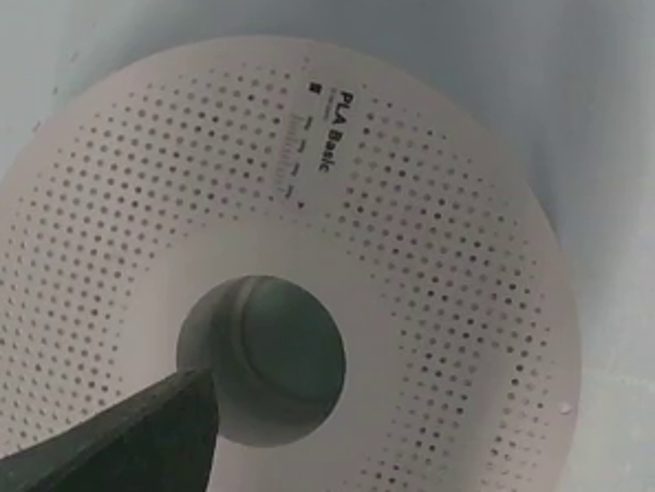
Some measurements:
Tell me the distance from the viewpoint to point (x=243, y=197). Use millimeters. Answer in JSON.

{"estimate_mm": 271}

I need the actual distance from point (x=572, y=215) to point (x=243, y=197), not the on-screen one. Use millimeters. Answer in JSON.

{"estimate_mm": 122}

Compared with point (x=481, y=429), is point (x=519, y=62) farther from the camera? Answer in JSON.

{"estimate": true}

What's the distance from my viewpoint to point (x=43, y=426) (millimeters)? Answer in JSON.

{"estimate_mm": 292}

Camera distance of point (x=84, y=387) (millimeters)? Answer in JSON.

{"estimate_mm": 287}

